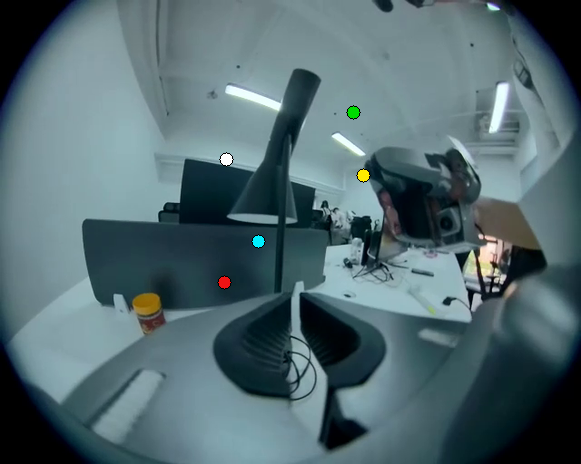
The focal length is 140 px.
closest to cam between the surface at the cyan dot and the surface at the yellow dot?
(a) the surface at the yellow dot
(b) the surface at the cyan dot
b
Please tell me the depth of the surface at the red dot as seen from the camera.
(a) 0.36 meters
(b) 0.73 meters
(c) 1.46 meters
a
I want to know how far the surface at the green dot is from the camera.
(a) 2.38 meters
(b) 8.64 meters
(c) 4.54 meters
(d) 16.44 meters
a
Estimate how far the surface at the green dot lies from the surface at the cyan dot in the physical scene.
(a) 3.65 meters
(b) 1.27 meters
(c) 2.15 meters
a
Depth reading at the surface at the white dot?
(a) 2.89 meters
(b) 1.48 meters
a
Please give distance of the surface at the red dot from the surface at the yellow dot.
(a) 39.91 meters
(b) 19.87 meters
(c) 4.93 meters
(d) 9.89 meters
c
